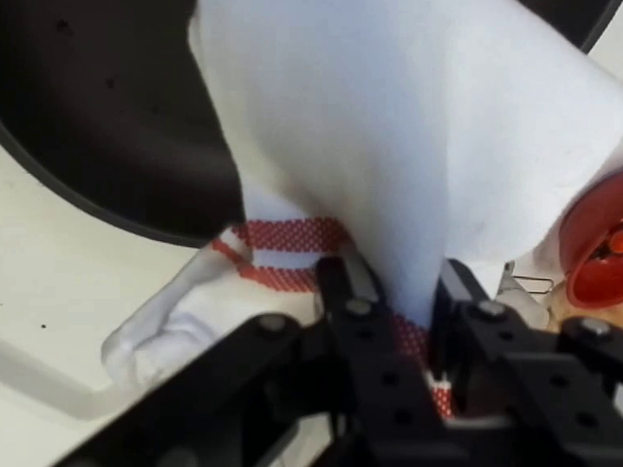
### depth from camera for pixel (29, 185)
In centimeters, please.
32.8 centimetres.

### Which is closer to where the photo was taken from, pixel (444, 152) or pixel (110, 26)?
Pixel (444, 152).

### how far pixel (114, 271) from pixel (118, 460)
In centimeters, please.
33.5 centimetres.

